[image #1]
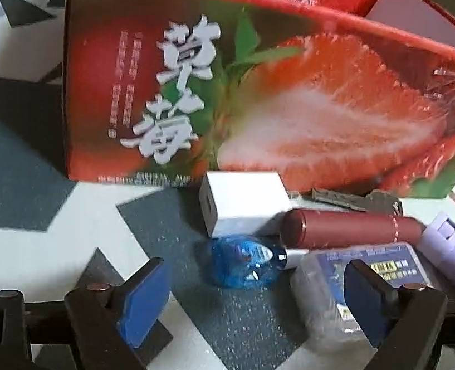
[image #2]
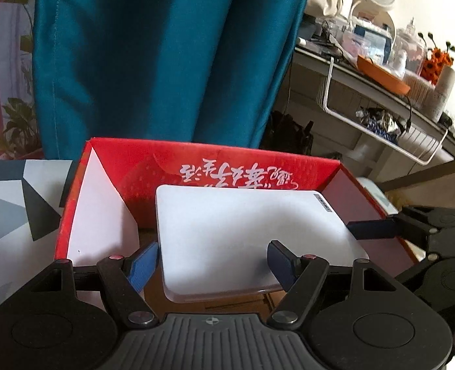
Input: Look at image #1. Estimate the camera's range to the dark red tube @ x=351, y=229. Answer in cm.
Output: 23
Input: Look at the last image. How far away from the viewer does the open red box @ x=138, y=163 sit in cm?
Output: 22
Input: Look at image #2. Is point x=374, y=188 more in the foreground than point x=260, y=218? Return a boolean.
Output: false
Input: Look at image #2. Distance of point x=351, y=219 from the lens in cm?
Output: 28
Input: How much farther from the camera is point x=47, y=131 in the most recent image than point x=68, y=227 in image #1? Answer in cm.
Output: 8
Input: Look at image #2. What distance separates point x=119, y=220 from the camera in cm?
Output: 22
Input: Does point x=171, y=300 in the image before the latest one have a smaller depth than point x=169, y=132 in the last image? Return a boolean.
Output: true
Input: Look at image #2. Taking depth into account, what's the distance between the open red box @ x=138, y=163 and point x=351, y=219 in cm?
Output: 26
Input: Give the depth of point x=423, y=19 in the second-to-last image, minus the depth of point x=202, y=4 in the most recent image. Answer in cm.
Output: 12
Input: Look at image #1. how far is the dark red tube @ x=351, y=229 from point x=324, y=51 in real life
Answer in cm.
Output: 10
